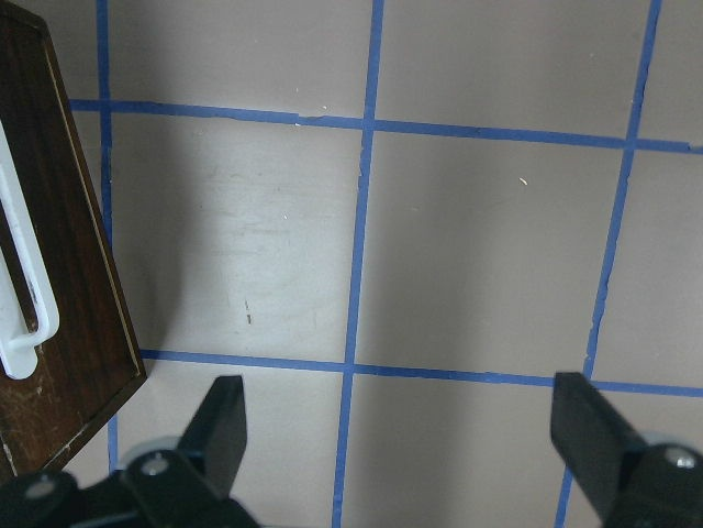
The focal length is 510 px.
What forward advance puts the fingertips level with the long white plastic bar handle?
About 15.9 cm, forward only.
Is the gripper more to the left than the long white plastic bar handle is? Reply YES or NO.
NO
